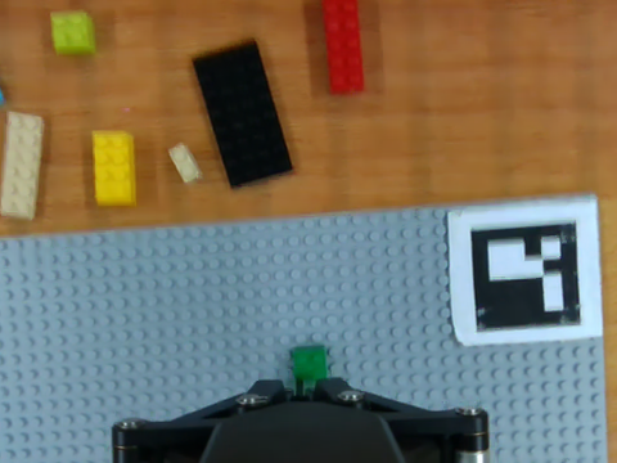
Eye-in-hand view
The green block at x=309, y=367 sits 0.279m from the camera.
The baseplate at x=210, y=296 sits 0.287m from the camera.
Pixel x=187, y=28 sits 0.281m from the camera.
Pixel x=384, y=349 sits 0.285m from the camera.
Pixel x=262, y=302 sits 0.287m from the camera.
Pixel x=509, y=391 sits 0.287m from the camera.
